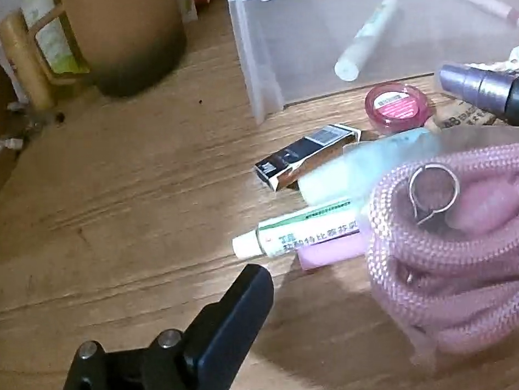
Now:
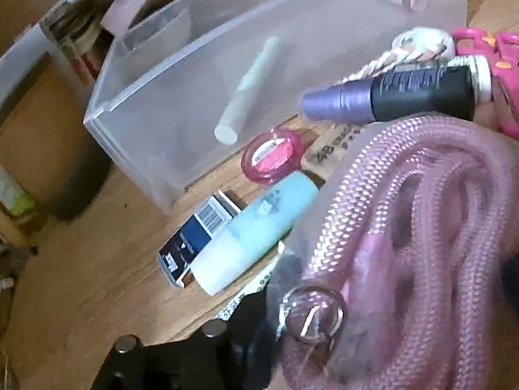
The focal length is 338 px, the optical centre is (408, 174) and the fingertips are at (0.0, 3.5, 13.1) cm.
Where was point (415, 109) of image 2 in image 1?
out of view
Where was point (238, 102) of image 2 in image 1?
[361, 46]
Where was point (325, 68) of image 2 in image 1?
[435, 46]
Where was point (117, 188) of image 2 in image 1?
[189, 82]
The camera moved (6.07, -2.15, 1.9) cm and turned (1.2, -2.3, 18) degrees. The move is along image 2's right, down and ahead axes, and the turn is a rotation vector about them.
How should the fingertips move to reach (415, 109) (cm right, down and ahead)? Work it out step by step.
Same point in image 1: out of view, so can't triangulate
Depth by eye ≈ 14.4 cm
Right of the camera = (x - centre x) · depth / focal length = (415 - 408) · 14.4 / 338 = 0.3 cm
Down from the camera = (y - centre y) · depth / focal length = (109 - 174) · 14.4 / 338 = -2.8 cm
Offset = (right, down, depth) - fingertips = (0.3, -2.8, 14.4) - (0.0, 3.5, 13.1) = (0.3, -6.3, 1.3) cm
Between the fingers? no
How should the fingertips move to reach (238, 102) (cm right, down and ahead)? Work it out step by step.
Same point in image 1: (361, 46)
Lens distortion: too large to triangulate
Depth by eye ≈ 16.5 cm
Right of the camera ≈ -9.3 cm
Down from the camera ≈ -3.9 cm
Offset = (right, down, depth) - fingertips = (-9.3, -3.9, 16.5) - (0.0, 3.5, 13.1) = (-9.3, -7.4, 3.4) cm
Between the fingers? no
